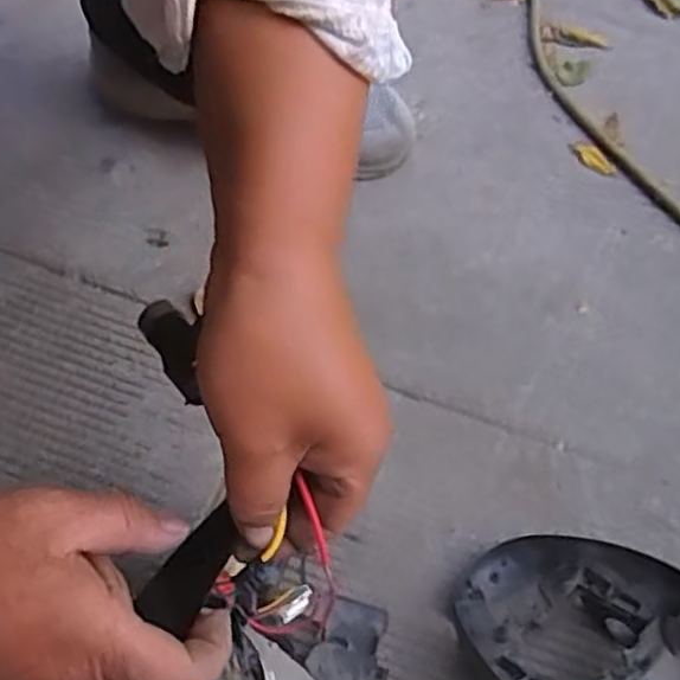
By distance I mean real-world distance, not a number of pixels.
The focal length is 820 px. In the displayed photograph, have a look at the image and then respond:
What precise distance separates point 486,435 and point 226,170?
293mm

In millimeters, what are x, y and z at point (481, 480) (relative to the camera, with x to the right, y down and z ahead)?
(88, 89, 512)

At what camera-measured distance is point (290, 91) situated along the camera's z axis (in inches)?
10.98

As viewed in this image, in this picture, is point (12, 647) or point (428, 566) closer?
point (12, 647)

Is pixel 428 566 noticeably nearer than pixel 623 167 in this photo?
Yes

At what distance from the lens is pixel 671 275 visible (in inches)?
24.08

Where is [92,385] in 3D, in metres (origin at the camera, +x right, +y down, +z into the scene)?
(-0.161, 0.031, 0.527)

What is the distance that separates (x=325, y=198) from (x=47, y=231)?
0.368 meters

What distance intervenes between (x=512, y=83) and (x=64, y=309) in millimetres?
399

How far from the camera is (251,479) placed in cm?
29.4

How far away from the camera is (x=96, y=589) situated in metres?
0.278

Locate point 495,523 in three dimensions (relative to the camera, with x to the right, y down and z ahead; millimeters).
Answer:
(95, 113, 497)

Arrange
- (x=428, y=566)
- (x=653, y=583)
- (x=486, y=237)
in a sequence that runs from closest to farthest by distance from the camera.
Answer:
(x=653, y=583) → (x=428, y=566) → (x=486, y=237)

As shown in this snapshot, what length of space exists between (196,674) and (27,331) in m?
0.329

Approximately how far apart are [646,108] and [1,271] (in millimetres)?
505

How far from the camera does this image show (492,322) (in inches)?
22.65

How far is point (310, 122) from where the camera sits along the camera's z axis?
282mm

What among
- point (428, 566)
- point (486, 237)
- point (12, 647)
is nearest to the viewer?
point (12, 647)

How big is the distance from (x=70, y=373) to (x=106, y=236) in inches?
4.37

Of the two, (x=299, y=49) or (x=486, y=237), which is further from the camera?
(x=486, y=237)

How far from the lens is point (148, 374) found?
1.728ft

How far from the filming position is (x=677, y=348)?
1.887 feet

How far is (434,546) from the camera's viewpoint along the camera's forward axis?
0.487 meters
